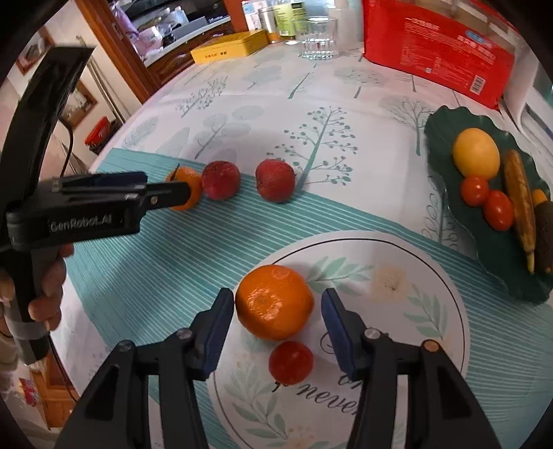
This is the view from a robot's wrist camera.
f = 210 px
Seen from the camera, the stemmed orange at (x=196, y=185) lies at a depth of 6.7 inches.
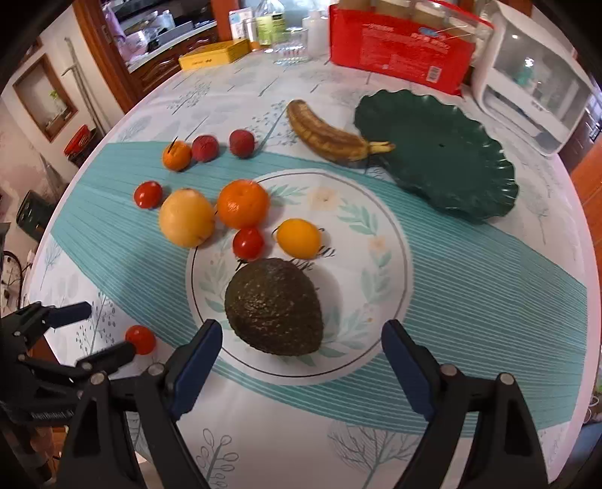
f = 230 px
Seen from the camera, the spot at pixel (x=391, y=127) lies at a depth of 9.8 inches.
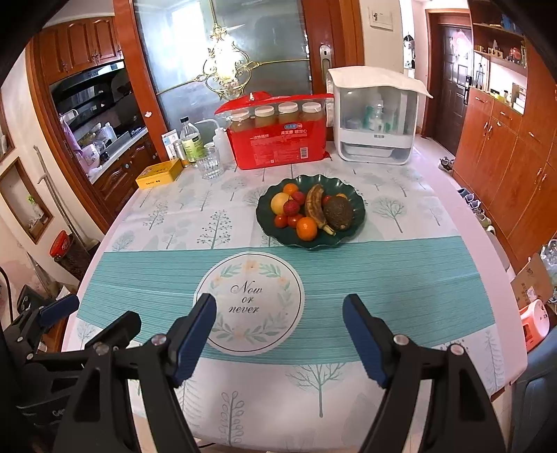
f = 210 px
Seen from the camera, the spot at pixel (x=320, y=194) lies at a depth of 18.5 inches.
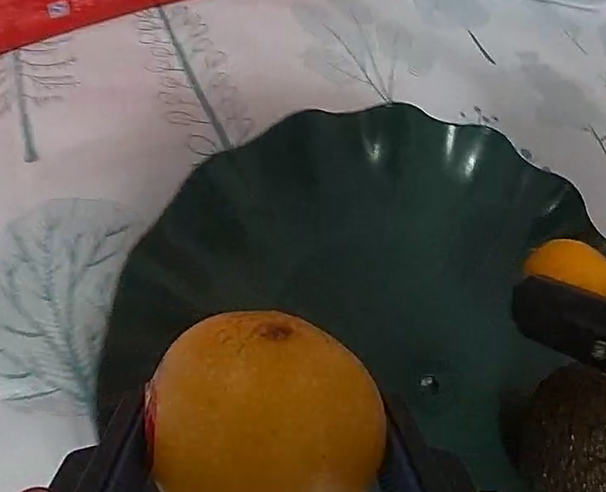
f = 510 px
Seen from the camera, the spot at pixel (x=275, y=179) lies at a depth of 7.9 inches.
